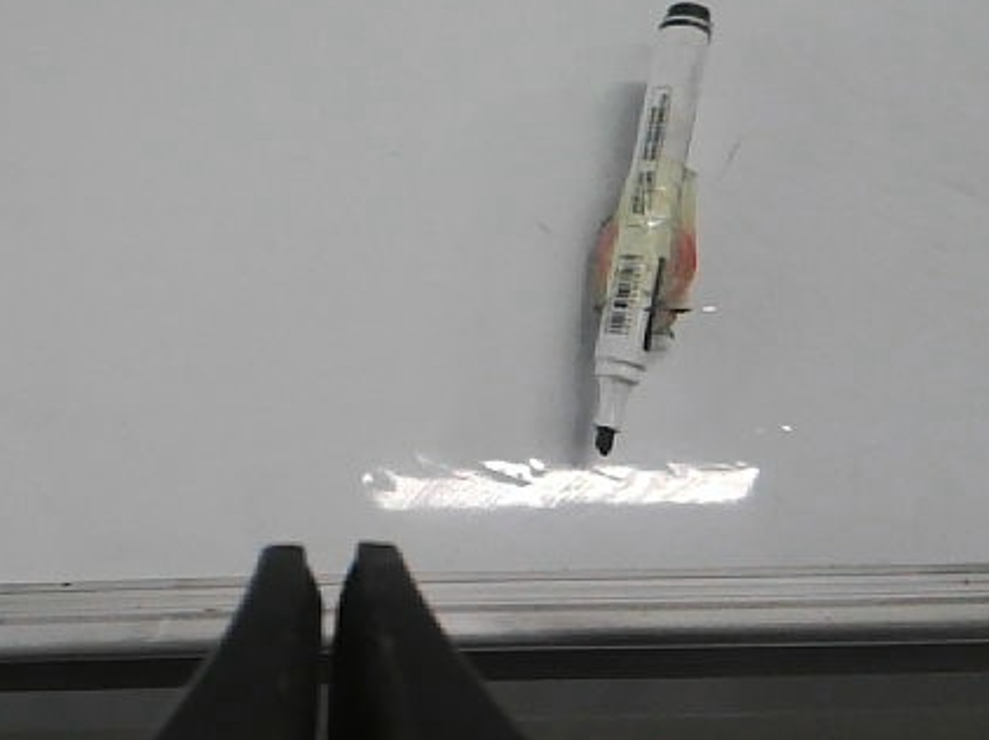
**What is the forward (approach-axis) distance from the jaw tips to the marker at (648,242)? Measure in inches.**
That'd be 8.6in.

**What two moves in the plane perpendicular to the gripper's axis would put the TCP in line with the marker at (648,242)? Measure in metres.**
You'd move 0.095m to the right and 0.030m down.

